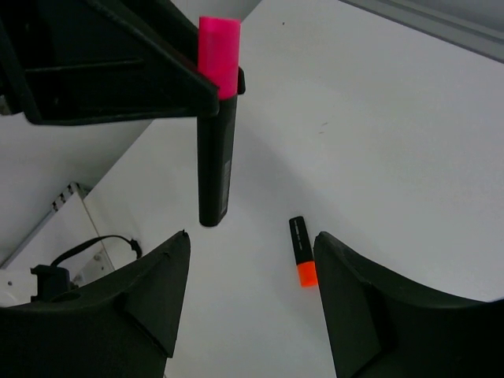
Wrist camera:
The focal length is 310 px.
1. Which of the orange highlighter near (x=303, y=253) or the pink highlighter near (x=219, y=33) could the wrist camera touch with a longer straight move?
the orange highlighter
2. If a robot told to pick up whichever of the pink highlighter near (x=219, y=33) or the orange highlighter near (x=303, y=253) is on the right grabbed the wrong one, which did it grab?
the pink highlighter
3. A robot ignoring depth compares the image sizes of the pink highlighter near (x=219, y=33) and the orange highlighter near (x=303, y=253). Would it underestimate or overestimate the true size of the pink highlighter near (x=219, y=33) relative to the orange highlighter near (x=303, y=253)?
overestimate
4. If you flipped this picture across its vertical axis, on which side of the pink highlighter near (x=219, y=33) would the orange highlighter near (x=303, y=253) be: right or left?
left
